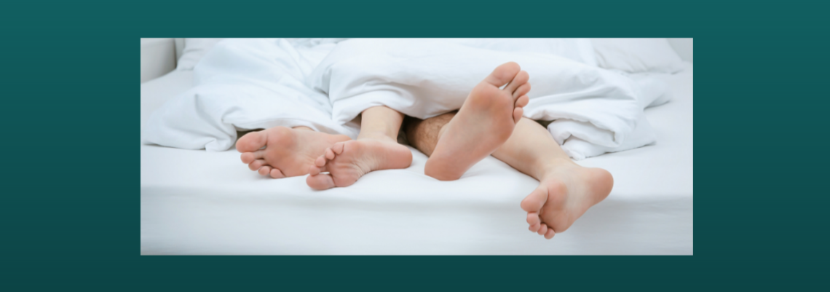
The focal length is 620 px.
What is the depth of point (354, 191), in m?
1.054
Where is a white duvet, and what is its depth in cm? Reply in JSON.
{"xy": [402, 89], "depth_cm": 135.2}
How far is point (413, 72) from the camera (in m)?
1.325
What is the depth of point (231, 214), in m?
1.077
